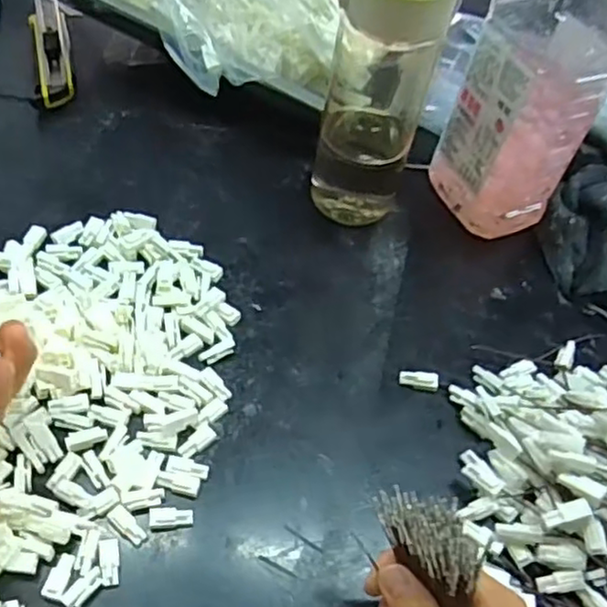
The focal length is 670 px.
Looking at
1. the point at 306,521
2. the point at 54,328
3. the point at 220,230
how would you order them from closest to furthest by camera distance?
the point at 306,521 < the point at 54,328 < the point at 220,230

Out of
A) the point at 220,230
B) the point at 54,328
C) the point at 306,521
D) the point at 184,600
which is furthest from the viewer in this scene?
the point at 220,230

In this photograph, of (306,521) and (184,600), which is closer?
(184,600)

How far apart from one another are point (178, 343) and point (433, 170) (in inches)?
10.56

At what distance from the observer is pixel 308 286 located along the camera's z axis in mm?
502

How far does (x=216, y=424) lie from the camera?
414 millimetres

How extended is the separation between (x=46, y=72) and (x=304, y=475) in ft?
1.38

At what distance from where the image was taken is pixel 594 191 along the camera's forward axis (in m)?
0.54

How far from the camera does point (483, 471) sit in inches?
15.96

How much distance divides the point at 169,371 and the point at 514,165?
0.28m

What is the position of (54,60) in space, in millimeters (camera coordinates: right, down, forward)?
(-220, -210, 608)

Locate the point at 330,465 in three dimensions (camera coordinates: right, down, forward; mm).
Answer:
(16, 102, 410)

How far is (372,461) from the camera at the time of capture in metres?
0.41

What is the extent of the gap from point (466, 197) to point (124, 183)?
0.890ft

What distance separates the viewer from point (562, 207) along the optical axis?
1.815 ft

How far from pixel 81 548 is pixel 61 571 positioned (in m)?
0.02

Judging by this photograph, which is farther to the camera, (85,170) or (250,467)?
(85,170)

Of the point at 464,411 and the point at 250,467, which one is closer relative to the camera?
the point at 250,467

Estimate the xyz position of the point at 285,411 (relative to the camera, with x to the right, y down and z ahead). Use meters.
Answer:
(-0.012, 0.071, 0.431)

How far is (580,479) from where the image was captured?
38.0 cm

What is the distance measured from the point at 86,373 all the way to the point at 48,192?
191 mm

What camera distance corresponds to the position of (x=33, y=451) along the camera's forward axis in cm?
38.2

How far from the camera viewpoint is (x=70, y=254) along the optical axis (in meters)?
0.48
